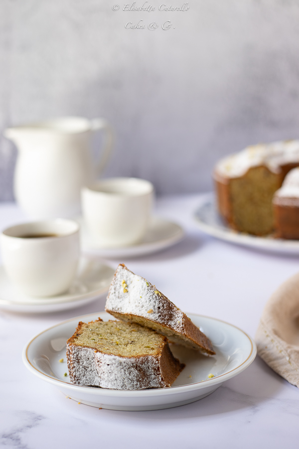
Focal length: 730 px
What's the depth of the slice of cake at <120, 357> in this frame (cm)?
48.2 centimeters

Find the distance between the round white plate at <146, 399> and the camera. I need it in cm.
47.2 centimeters

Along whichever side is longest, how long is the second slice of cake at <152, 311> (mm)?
87 millimeters

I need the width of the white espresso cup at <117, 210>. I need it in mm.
76 millimeters

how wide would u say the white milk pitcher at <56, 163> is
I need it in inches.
5.1 inches

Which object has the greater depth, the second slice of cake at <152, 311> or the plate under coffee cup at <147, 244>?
The plate under coffee cup

